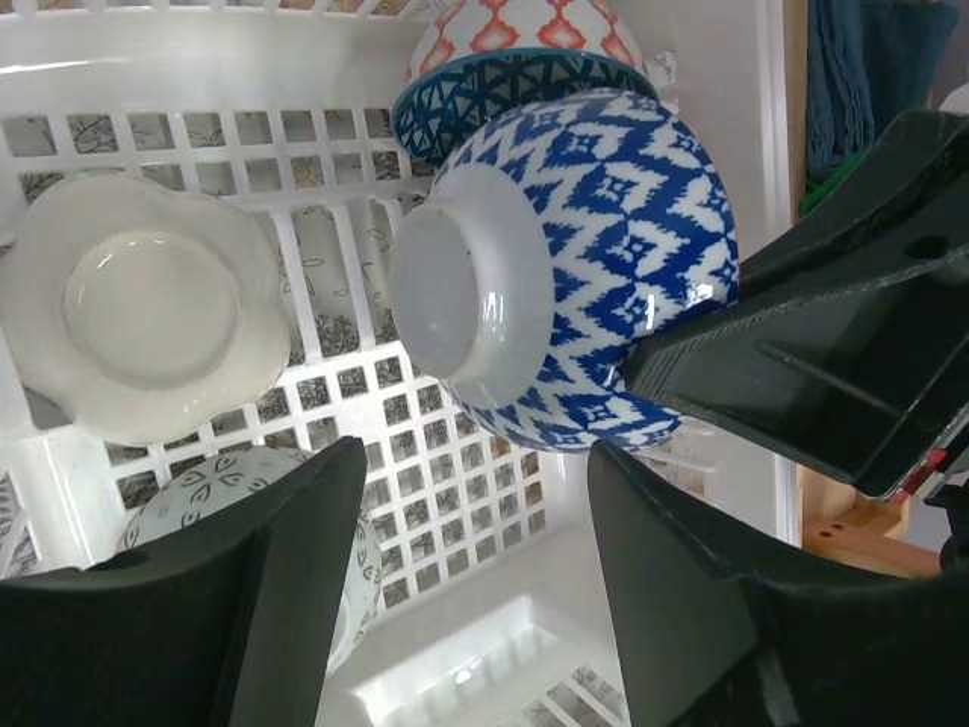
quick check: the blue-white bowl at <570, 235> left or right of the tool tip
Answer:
Right
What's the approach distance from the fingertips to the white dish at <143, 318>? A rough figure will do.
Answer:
5 centimeters
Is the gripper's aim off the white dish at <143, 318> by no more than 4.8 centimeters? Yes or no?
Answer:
No
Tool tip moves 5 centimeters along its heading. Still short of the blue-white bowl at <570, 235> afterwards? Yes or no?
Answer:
No
